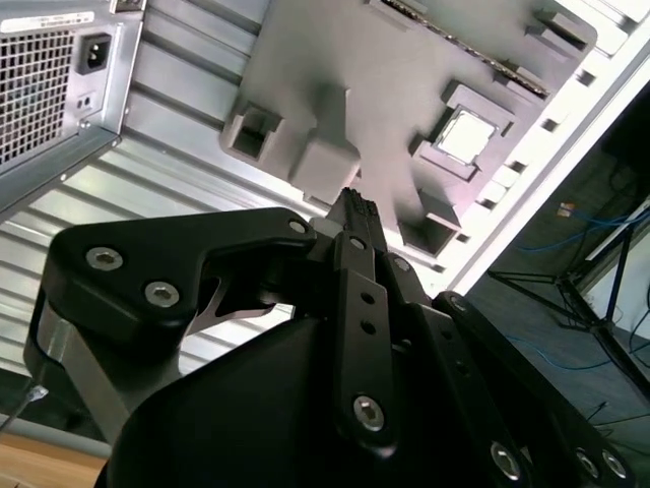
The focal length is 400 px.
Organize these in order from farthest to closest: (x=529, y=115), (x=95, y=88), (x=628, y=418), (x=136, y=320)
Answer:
(x=628, y=418) > (x=529, y=115) > (x=95, y=88) > (x=136, y=320)

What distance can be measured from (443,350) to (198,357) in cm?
44.5

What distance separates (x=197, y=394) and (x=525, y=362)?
84mm

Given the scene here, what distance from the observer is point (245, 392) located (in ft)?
0.215

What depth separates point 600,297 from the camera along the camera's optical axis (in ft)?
4.250

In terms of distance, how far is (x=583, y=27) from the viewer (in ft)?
0.868

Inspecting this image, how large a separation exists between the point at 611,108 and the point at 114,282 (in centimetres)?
37.7

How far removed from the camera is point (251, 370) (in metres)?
0.070

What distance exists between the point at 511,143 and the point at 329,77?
156mm

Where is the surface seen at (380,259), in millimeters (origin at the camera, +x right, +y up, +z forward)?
(18, -6, 128)

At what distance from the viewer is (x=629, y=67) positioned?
29.9 cm

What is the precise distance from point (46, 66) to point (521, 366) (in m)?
0.274

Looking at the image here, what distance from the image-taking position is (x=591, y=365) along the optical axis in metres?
1.691

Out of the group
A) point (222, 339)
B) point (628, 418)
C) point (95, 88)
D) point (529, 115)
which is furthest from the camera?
point (628, 418)

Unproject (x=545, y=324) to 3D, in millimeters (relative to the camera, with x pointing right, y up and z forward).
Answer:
(874, -328, 1572)

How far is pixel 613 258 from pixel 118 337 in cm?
148.6

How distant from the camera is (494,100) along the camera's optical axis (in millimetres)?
307

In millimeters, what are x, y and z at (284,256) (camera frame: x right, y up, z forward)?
(-11, -4, 110)

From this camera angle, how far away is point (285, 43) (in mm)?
293

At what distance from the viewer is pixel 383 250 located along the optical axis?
0.132 m

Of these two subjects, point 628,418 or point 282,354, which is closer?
point 282,354

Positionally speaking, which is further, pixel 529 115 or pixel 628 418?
pixel 628 418

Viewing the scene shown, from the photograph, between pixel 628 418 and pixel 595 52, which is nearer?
pixel 595 52
